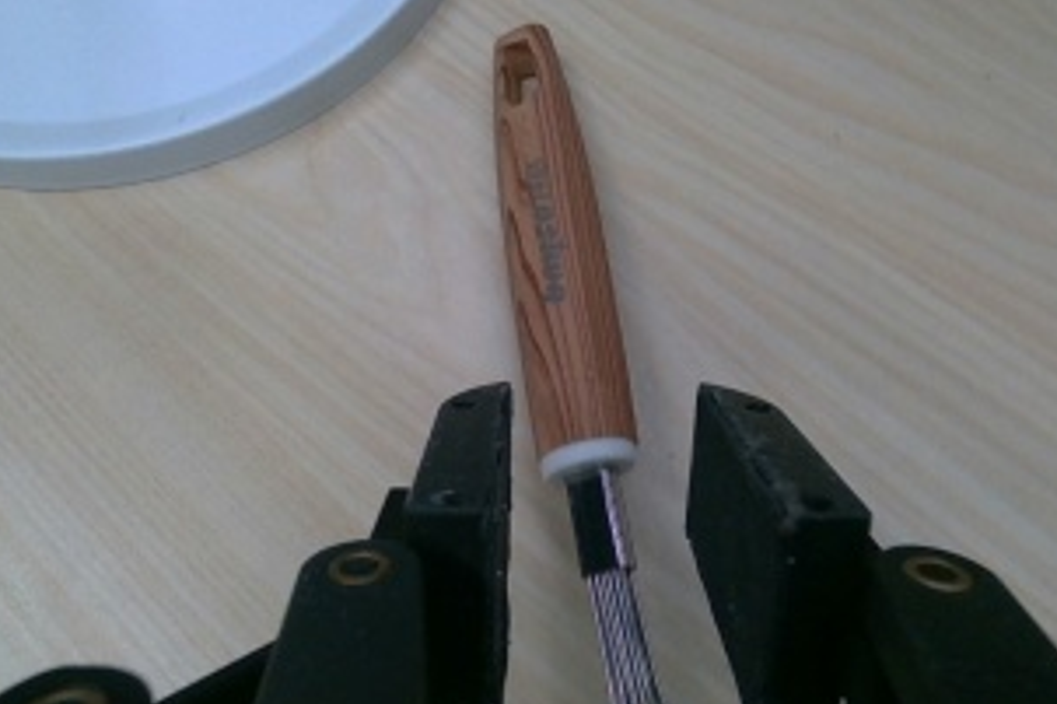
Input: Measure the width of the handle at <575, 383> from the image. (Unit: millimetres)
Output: 21 mm.
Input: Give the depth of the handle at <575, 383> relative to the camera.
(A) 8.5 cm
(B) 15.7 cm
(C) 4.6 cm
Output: B
